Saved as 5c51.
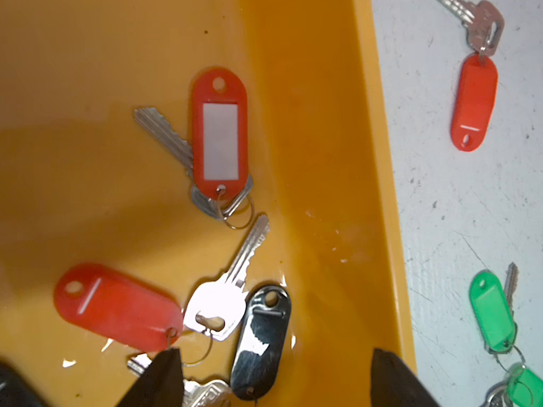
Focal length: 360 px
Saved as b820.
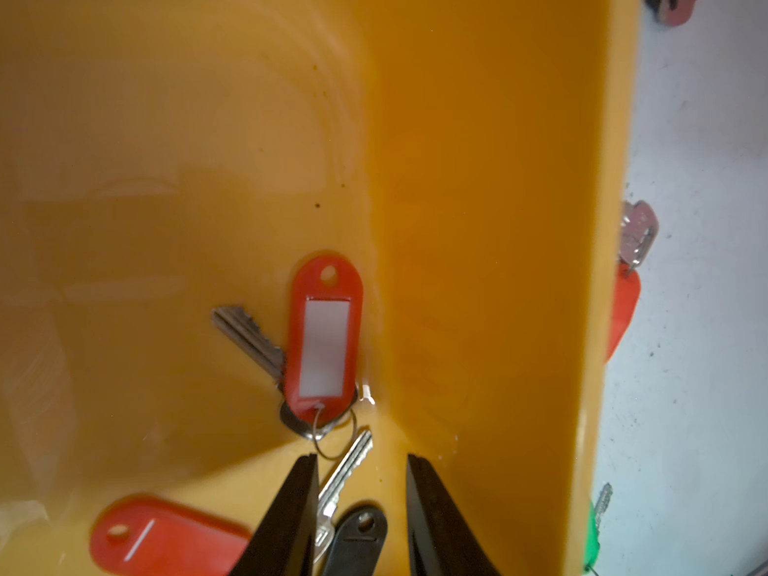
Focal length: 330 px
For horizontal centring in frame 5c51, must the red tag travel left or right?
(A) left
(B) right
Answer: A
